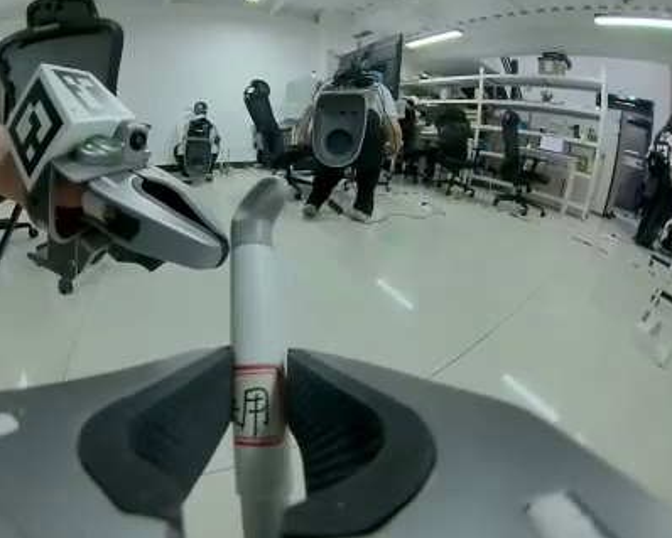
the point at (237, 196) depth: 7.2 feet.
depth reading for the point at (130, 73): 6.7 feet.
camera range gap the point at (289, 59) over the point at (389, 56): 3.8 feet.
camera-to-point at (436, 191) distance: 10.7 feet.
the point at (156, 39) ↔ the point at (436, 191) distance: 14.5 feet.
